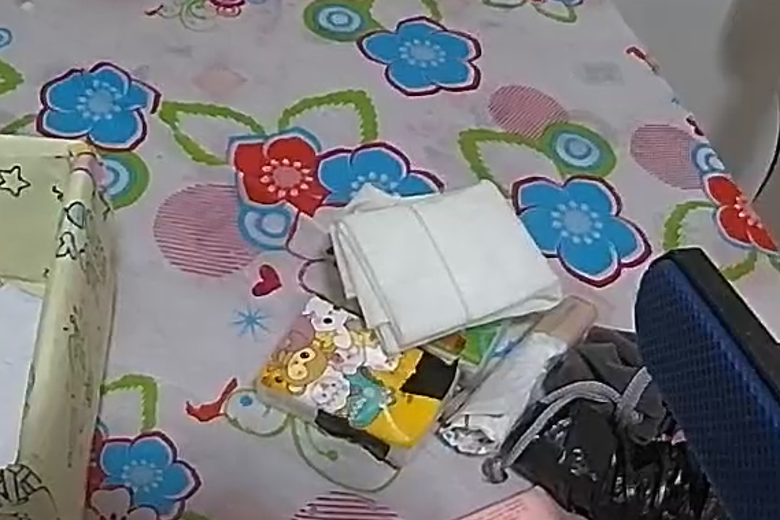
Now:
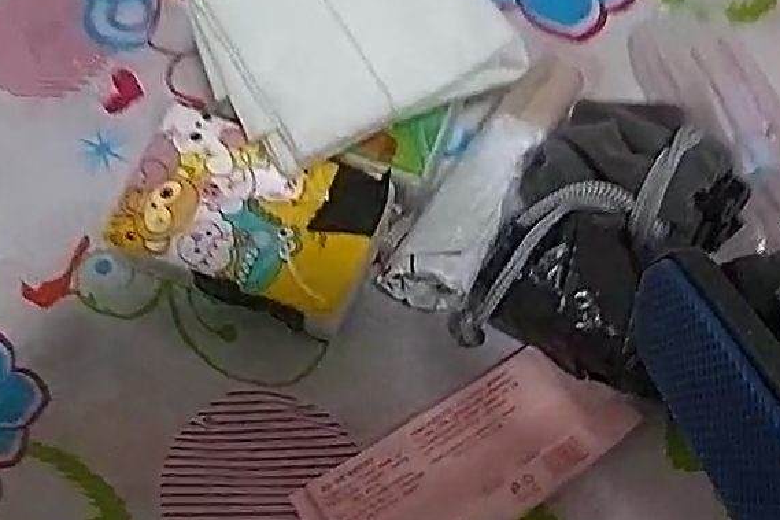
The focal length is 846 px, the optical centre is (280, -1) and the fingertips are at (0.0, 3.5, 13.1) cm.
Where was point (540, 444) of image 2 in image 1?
out of view
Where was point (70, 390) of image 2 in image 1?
[215, 479]
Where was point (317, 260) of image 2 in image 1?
[404, 410]
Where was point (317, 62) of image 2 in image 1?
[422, 281]
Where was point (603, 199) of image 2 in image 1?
[599, 393]
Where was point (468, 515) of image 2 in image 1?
out of view
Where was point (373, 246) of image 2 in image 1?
[439, 408]
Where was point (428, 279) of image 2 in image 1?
[476, 432]
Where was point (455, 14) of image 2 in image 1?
[517, 258]
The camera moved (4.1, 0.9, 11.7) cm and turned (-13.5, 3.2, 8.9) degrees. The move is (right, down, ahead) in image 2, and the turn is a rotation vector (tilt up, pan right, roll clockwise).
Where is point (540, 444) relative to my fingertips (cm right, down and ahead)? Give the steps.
In image 1: out of view, so can't triangulate
Depth by eye: about 19.4 cm
Right of the camera: about 6.9 cm
Down from the camera: about 11.8 cm
Offset = (right, down, depth) - fingertips = (6.9, 11.8, 19.4) - (0.0, 3.5, 13.1) = (6.9, 8.3, 6.3) cm
Would the fingertips close on that exact spot? no
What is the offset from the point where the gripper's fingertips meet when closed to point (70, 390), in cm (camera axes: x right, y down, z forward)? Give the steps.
In image 1: (215, 479)
Lens distortion: too large to triangulate
Depth by eye: about 21.6 cm
Right of the camera: about -6.0 cm
Down from the camera: about 11.0 cm
Offset = (right, down, depth) - fingertips = (-6.0, 11.0, 21.6) - (0.0, 3.5, 13.1) = (-6.0, 7.5, 8.5) cm
Would the fingertips close on that exact spot? no
